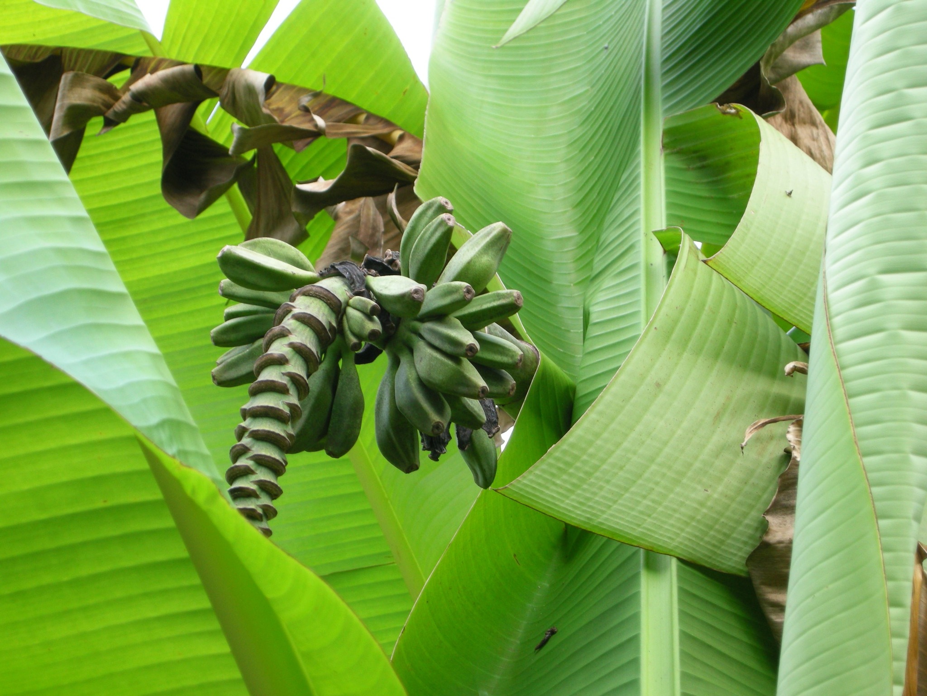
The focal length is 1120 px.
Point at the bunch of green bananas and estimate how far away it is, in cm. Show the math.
Position in the image: (372, 317)
Edge pixels: (219, 384), (519, 306)
Size in the image = sqrt((519 - 219)^2 + (384 - 306)^2) = 310 px
True size ≈ 34.6 cm
Depth = focal length * true size / size in the image = 1120 * 34.6 / 310 = 125.0 cm
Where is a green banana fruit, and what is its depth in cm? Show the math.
Position in the image: (394, 424)
Edge pixels: (388, 353), (403, 472)
Size in the image = sqrt((403 - 388)^2 + (472 - 353)^2) = 120 px
True size ≈ 14.1 cm
Depth = focal length * true size / size in the image = 1120 * 14.1 / 120 = 131.6 cm
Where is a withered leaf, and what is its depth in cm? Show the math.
Position in the image: (779, 538)
Edge pixels: (777, 639), (795, 418)
Size in the image = sqrt((795 - 777)^2 + (639 - 418)^2) = 222 px
True size ≈ 25.7 cm
Depth = focal length * true size / size in the image = 1120 * 25.7 / 222 = 129.7 cm
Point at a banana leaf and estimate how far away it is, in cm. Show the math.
Position in the image: (678, 441)
Edge pixels: (619, 538), (753, 302)
Size in the image = sqrt((753 - 619)^2 + (538 - 302)^2) = 271 px
True size ≈ 31.5 cm
Depth = focal length * true size / size in the image = 1120 * 31.5 / 271 = 130.2 cm
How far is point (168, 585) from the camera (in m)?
1.175
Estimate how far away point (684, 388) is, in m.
1.303
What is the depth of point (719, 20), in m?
1.781
